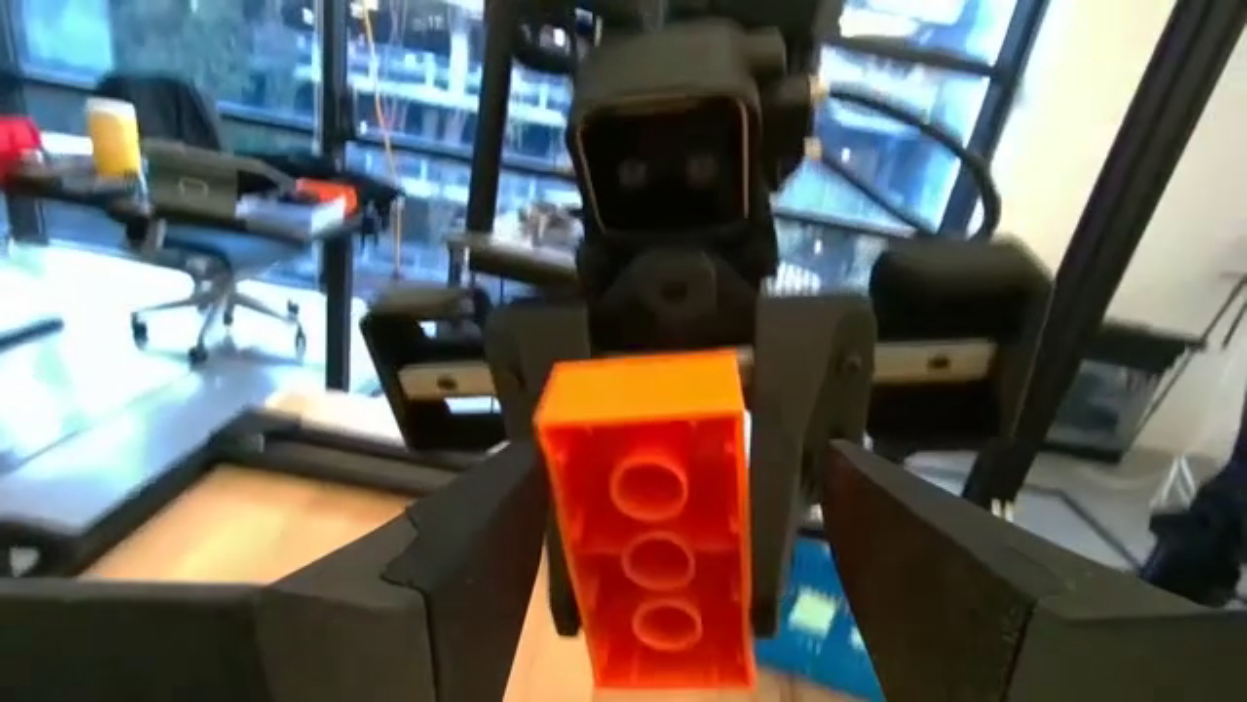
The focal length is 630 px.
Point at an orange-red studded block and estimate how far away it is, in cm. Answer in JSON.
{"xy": [638, 416], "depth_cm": 10.3}
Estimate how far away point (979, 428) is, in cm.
20.4
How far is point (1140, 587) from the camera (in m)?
0.059
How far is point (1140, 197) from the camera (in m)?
0.474
